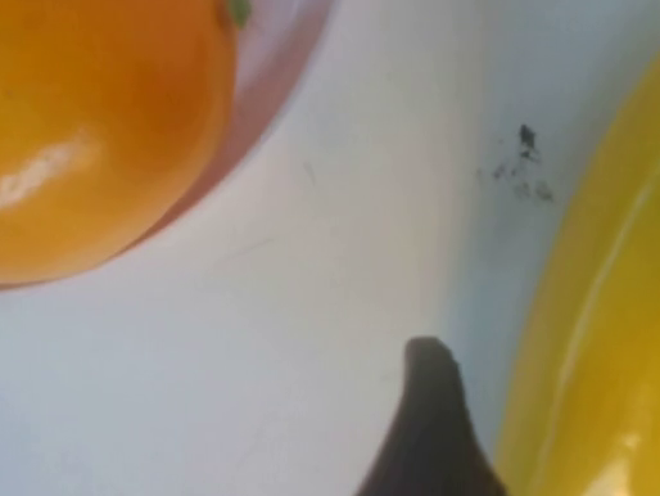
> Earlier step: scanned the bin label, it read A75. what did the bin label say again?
A75
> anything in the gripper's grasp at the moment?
Nothing that can be seen
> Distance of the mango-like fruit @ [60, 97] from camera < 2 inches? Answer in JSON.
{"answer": false}
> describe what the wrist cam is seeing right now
A close-up of a pale, whitish surface with a few dark specks on it. A shiny round orange item is at the upper left with a pinkish curved rim beside it, and a glossy yellow item fills the right side. A blurry dark tip pokes in from the bottom.
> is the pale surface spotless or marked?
It's marked, with a small cluster of dark specks and some faint scratches.
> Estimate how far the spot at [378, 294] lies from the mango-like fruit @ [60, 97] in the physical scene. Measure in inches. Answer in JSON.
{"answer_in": 3.4}
